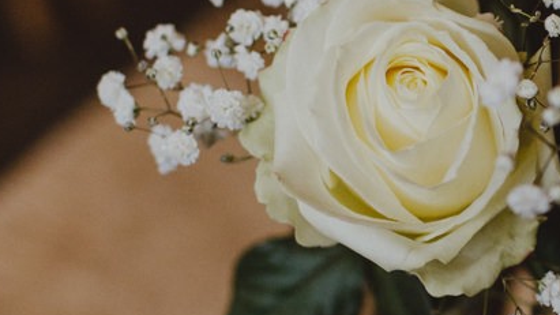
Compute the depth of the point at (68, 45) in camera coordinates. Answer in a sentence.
The point at (68, 45) lies at roughly 149.9 centimeters from the camera.
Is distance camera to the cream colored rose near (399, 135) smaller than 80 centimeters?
yep
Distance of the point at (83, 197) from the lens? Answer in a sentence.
Seen from the camera, the point at (83, 197) lies at a depth of 98.9 centimeters.
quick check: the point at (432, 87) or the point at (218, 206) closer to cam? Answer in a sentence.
In this photo, of the point at (432, 87) and the point at (218, 206), the one closer to the camera is the point at (432, 87).
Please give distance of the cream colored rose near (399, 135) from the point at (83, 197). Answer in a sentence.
Measured in 3D, the distance from the cream colored rose near (399, 135) to the point at (83, 197) is 38.8 centimeters.
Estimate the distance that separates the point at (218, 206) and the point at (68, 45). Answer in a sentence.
The direct distance between the point at (218, 206) and the point at (68, 45) works out to 54.3 centimeters.
